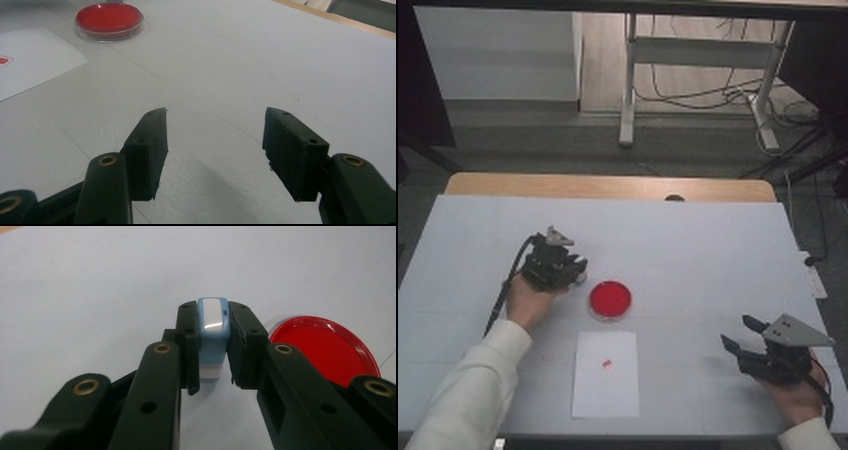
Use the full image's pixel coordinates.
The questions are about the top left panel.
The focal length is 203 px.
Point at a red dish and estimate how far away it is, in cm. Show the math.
Location: (110, 18)
Opposite edges: (76, 21), (141, 21)
Span in the image = 141 - 76 = 65 px
True span ~ 7.4 cm
Distance = focal length * true span / span in the image = 203 * 7.4 / 65 = 23.1 cm
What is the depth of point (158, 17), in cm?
28.6
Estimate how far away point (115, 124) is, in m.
0.16
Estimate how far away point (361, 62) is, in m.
0.25
